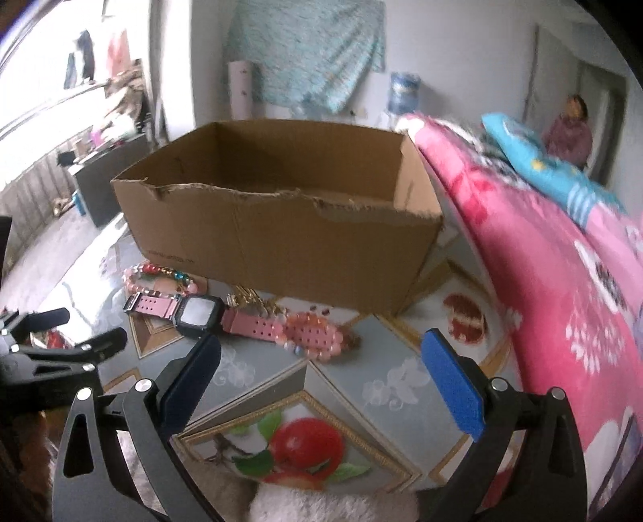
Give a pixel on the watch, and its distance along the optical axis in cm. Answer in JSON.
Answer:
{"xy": [201, 309], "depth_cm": 18.0}

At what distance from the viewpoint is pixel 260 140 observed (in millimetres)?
309

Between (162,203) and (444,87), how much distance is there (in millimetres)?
2448

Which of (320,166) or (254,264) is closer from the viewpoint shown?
(254,264)

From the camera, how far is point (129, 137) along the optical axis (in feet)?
3.47

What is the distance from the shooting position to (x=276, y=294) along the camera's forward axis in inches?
8.38

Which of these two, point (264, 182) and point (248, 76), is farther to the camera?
point (248, 76)

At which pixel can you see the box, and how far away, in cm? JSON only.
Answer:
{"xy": [281, 241], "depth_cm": 16.8}

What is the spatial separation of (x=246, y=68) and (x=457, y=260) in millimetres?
2164

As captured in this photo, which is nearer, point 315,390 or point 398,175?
point 315,390

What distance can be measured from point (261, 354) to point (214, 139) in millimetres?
304

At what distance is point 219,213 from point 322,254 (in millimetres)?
77

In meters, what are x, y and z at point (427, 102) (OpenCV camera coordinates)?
(0.973, -1.470, 1.719)

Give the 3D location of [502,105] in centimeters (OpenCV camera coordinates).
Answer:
(180.7, -158.0, 154.1)

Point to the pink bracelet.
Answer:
(314, 333)

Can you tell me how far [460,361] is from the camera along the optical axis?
0.08m

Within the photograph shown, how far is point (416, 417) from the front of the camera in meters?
0.14

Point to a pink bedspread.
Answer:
[563,261]

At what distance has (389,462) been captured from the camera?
0.12m

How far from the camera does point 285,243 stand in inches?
6.64

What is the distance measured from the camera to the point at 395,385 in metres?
0.16
